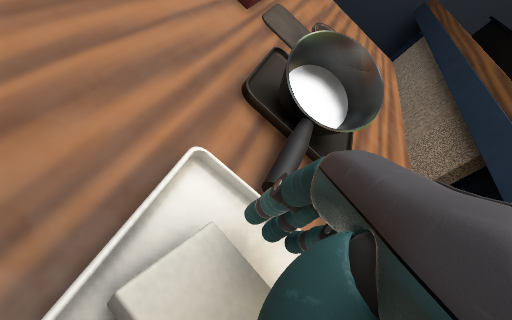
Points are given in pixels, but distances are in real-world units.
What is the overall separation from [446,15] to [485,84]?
110.1 centimetres

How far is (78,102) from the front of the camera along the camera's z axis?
21.6 centimetres

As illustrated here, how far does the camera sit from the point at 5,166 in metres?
0.168

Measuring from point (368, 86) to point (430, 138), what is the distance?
1157mm

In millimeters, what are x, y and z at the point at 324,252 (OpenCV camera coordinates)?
(17, 23, 82)

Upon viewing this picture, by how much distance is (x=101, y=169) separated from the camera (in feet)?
0.656

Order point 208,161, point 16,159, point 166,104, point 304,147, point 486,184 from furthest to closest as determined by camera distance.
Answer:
point 486,184
point 304,147
point 166,104
point 208,161
point 16,159

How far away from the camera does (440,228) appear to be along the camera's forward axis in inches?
2.52

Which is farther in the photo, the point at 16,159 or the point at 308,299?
the point at 16,159

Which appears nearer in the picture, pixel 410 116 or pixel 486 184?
pixel 486 184

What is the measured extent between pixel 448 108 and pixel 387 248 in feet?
5.193

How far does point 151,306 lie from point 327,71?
1.116 feet

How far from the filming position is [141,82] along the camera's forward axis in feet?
0.866

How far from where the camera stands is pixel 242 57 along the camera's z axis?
15.64 inches

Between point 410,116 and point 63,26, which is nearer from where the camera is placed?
point 63,26

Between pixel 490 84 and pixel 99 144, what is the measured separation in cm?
145.6

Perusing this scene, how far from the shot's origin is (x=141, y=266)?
0.179 meters

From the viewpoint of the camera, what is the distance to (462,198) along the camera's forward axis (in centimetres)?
7.2

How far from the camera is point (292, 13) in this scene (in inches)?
24.64

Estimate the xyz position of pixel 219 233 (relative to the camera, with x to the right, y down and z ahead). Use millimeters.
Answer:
(-22, 44, 197)

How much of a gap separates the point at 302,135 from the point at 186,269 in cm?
17.8

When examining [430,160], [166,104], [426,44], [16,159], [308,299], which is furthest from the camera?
[426,44]

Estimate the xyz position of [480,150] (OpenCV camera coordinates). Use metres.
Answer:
(0.699, -0.030, 1.018)
